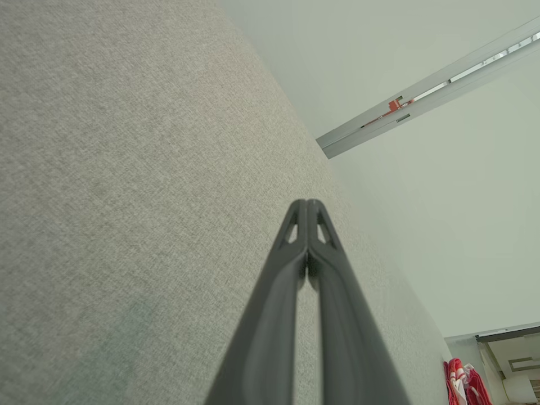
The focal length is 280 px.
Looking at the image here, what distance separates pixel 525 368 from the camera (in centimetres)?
330.5

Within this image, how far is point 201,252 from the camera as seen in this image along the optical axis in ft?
0.623

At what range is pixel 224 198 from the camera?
8.70 inches

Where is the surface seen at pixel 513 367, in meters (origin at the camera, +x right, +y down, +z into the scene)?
(3.368, 2.310, 3.407)

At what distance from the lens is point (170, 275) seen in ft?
0.557

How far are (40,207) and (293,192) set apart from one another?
21.3cm

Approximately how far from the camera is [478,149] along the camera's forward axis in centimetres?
64.5

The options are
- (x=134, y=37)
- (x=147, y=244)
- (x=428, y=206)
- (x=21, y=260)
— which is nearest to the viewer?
(x=21, y=260)

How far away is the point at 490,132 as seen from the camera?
0.614 m

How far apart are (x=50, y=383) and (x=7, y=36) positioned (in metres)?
0.174

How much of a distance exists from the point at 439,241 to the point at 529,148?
362mm

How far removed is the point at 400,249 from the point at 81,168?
0.934 m

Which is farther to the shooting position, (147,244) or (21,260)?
(147,244)

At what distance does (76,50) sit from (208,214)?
0.434ft

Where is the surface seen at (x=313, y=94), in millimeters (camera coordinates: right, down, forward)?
(113, -284, 698)

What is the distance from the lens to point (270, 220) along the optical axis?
9.98 inches

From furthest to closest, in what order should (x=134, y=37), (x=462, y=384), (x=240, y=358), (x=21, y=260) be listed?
(x=462, y=384) > (x=134, y=37) > (x=21, y=260) > (x=240, y=358)

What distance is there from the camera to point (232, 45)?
1.092ft

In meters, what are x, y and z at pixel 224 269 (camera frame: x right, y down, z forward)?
(-0.031, 0.047, 0.198)

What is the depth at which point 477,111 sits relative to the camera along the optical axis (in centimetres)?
59.8

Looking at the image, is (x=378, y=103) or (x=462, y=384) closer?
(x=462, y=384)

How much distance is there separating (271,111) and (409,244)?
747 millimetres

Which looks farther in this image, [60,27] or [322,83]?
[322,83]
